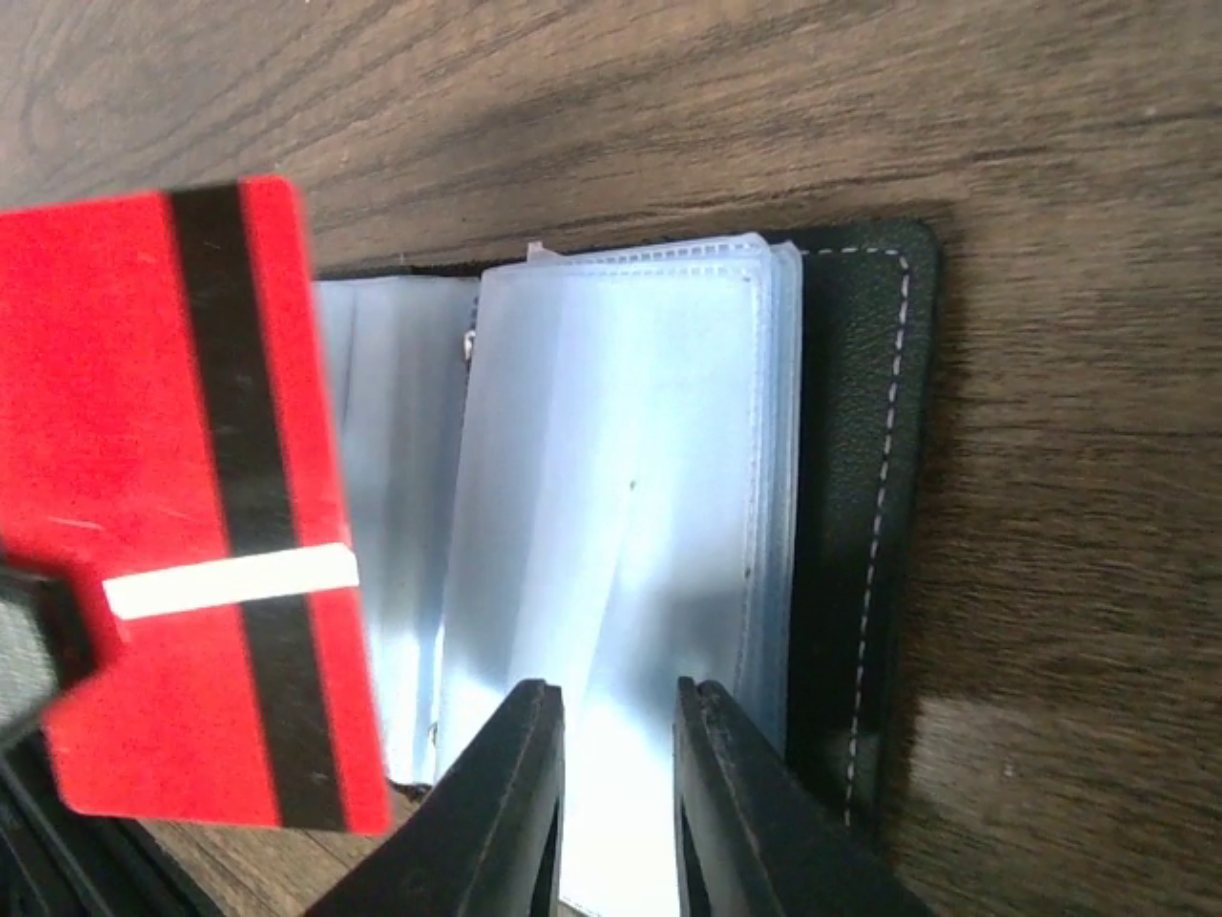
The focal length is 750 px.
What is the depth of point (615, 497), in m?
0.101
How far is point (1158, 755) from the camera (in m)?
0.072
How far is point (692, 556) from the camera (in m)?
0.093
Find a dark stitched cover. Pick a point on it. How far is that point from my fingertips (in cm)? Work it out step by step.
Where the fingertips would meet: at (619, 727), depth ≈ 9.5 cm
Dark stitched cover: at (863, 480), depth ≈ 8.4 cm
Forward = object depth − fingertip depth = 8.4 − 9.5 = -1.1 cm
Right of the fingertips ≈ 2.7 cm
Down from the fingertips ≈ -3.2 cm
Straight-line distance = √(forward² + right² + down²) = √((-1.1)² + 2.7² + (-3.2)²) = 4.3 cm
